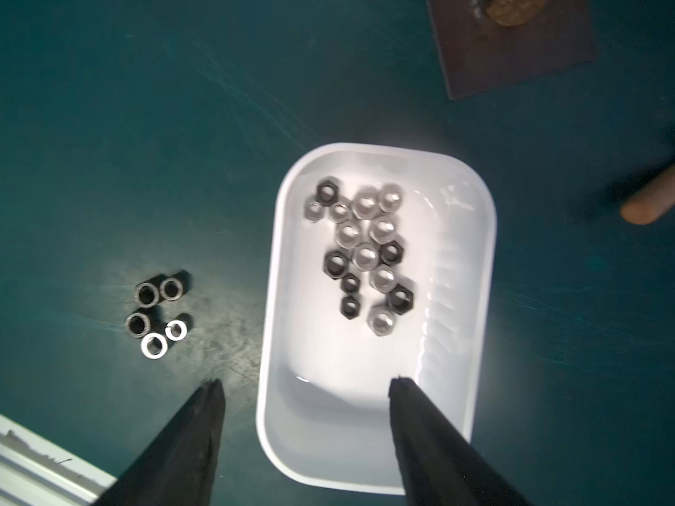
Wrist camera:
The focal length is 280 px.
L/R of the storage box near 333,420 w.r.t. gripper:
Right
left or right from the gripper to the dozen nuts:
Right
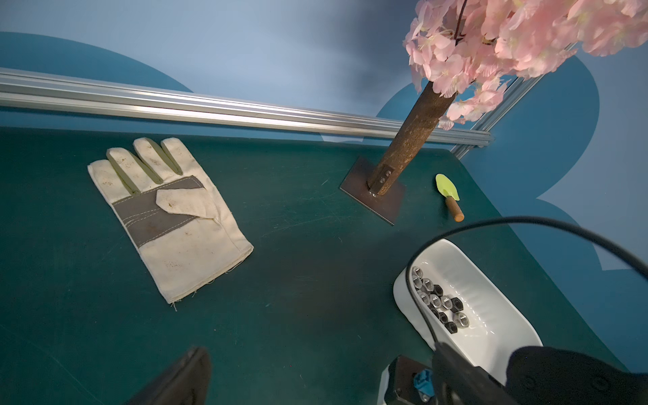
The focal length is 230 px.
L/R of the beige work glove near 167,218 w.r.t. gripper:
Left
